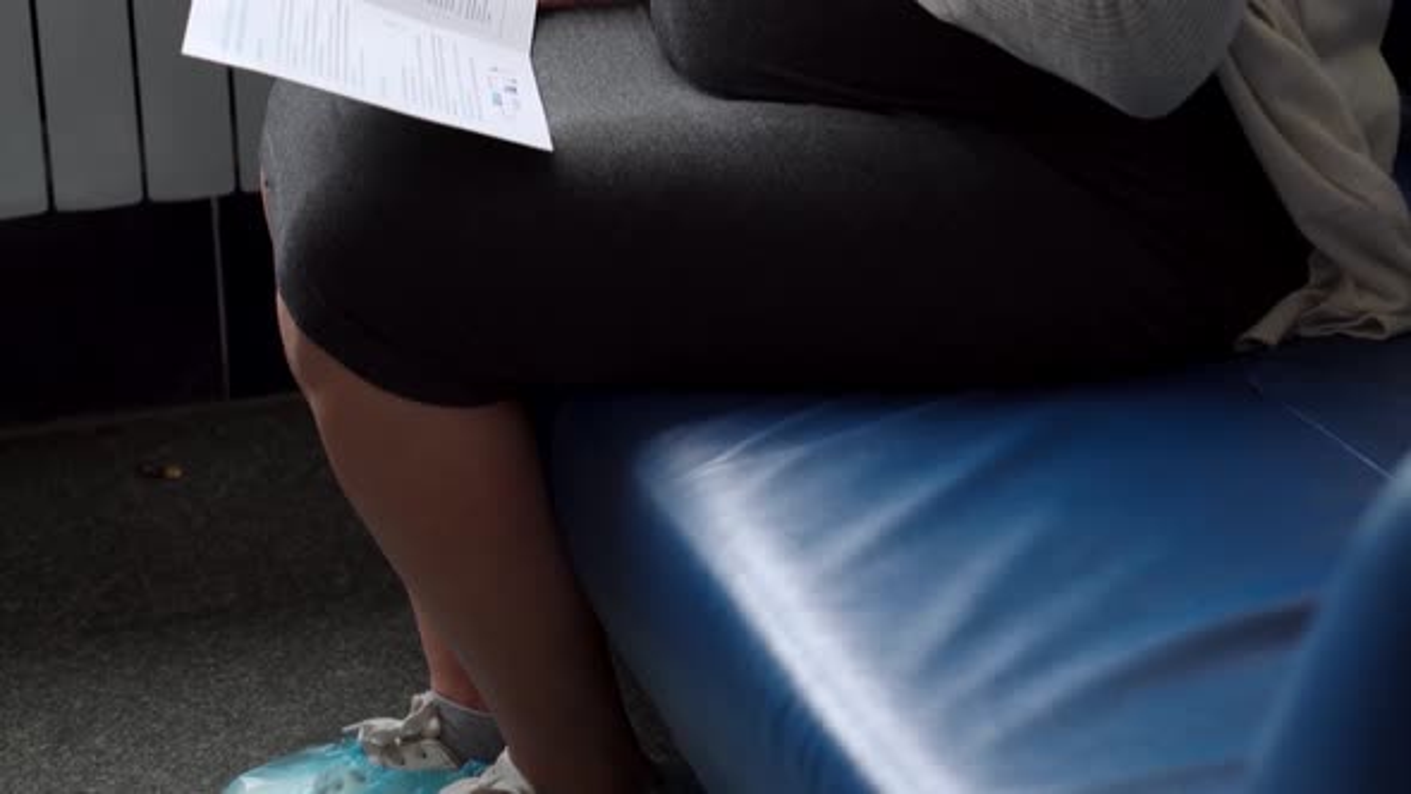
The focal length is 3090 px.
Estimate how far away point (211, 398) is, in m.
3.33
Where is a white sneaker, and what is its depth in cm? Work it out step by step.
Pixel: (405, 740)
Edge pixels: (343, 730), (448, 747)
Size in pixels = √((448 - 343)² + (747 - 730)²) = 106 px
Real size ≈ 9.0 cm
Depth = focal length · real size / size in pixels = 3090 · 9.0 / 106 = 262.4 cm
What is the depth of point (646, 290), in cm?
230.4
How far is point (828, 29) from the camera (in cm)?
235.0
